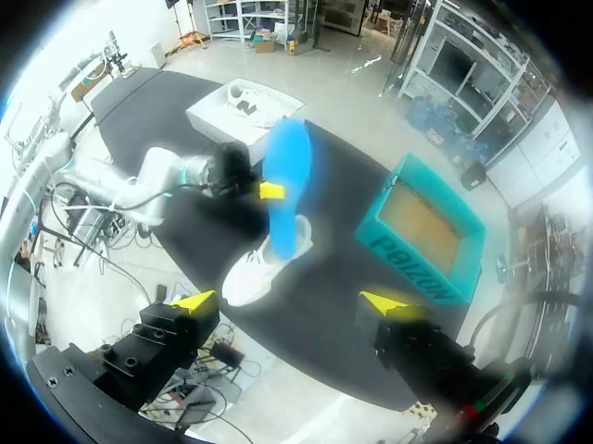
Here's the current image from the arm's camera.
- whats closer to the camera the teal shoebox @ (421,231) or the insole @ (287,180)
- The insole.
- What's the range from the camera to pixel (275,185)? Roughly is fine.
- Approximately 32 centimetres.
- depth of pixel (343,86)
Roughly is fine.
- Approximately 205 centimetres.
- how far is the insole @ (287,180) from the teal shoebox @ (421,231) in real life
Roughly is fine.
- Approximately 52 centimetres.
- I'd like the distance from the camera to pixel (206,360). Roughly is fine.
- Approximately 92 centimetres.
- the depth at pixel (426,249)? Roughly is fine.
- Approximately 54 centimetres.
